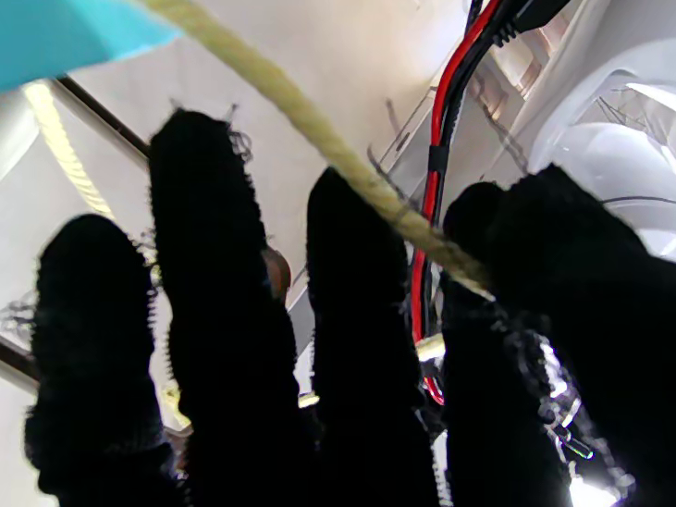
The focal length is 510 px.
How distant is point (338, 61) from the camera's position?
57.8 centimetres

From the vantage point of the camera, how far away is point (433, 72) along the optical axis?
650 mm

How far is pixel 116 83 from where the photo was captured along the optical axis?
1.561 feet

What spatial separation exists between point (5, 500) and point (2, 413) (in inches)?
3.10

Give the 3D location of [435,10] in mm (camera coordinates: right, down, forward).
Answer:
(123, -307, 643)

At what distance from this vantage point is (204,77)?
511mm

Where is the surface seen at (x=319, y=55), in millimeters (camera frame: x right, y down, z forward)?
(-21, -220, 565)

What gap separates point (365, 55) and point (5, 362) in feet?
1.718

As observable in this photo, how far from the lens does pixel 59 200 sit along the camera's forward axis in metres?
0.455

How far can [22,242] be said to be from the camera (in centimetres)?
43.9

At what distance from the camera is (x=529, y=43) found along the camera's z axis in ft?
2.417

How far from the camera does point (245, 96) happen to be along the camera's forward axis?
1.740 ft

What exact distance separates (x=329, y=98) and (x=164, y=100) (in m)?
0.182

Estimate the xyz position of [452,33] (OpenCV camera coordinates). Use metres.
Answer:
(0.149, -0.286, 0.660)

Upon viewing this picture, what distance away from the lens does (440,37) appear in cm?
65.2
